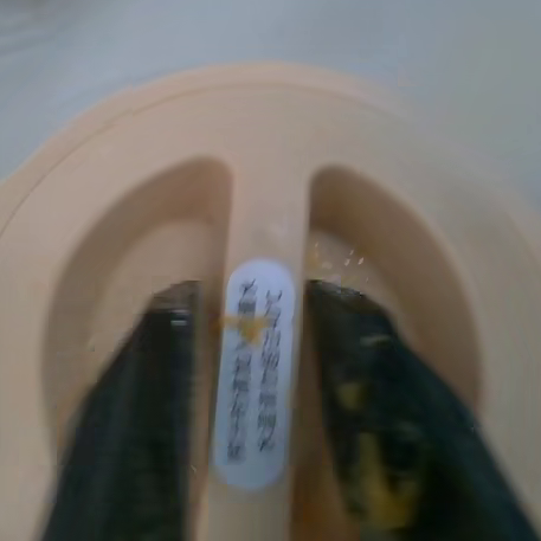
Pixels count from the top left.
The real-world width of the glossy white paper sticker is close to 1.3 cm.
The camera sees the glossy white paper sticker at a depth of 8.3 cm.
